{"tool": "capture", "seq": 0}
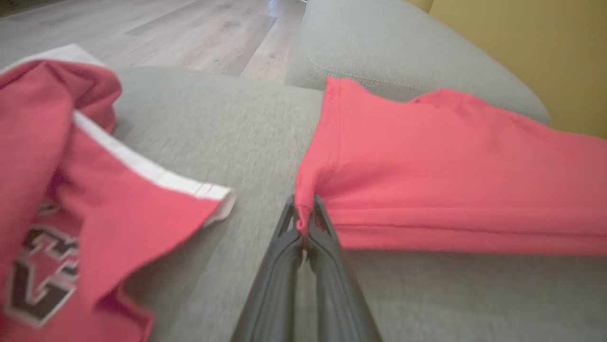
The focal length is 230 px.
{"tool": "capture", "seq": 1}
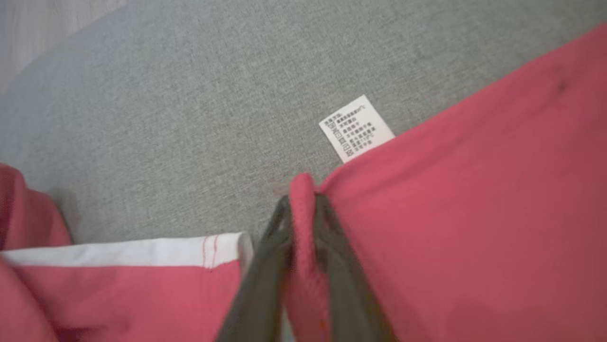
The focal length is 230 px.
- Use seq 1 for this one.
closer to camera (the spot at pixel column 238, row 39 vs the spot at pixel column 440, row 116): the spot at pixel column 440, row 116
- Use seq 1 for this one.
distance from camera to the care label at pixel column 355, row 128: 10.8 cm
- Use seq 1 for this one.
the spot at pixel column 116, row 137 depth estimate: 13.6 cm
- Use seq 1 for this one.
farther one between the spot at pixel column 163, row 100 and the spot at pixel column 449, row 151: the spot at pixel column 163, row 100
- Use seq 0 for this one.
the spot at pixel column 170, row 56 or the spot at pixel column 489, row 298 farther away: the spot at pixel column 170, row 56
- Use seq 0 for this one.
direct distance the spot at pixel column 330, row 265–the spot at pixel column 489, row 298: 9.9 cm
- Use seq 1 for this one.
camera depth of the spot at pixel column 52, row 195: 13.5 cm
